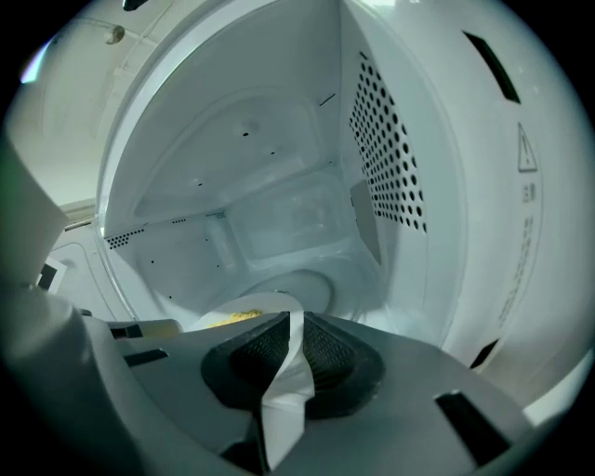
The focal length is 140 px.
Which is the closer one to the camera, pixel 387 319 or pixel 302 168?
pixel 387 319

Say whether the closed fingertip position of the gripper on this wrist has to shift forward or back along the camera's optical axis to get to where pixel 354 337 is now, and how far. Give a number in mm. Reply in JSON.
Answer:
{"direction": "back", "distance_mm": 42}

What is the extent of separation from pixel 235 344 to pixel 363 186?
13.4 cm

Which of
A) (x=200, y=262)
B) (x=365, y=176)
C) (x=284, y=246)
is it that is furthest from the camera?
(x=284, y=246)

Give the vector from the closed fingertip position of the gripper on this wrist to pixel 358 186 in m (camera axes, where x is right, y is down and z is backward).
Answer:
(0.063, -0.103, -0.013)

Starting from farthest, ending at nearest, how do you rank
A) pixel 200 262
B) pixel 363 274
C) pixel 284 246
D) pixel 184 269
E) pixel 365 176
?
pixel 284 246, pixel 200 262, pixel 184 269, pixel 363 274, pixel 365 176

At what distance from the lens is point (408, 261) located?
53 mm

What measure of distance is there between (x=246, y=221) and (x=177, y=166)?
220mm

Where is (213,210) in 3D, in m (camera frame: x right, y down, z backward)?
(-0.188, -0.067, -0.283)

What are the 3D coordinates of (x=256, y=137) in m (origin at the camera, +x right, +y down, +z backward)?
(-0.044, -0.109, -0.125)

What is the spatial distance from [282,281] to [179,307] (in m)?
0.191

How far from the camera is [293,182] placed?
0.907ft

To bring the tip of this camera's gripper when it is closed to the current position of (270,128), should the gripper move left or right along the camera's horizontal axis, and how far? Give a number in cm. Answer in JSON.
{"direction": "left", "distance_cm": 2.1}

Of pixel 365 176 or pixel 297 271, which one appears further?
pixel 297 271

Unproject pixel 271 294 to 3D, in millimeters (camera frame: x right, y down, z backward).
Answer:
(-30, 59, -149)

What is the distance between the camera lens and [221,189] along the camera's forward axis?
22.3 cm

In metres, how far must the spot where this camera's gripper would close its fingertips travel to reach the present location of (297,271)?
0.167

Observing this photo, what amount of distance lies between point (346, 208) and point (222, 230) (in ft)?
0.948

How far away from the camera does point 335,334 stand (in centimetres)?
7.1

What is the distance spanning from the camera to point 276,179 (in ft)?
0.843

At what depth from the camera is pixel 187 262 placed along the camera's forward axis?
23.1 centimetres

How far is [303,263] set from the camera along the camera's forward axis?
11.79 inches

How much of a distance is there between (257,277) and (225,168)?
9.20 inches

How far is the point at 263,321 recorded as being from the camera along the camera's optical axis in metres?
0.088

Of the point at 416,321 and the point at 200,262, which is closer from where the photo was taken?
the point at 416,321

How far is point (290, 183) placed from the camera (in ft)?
0.914

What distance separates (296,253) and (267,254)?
0.076 meters
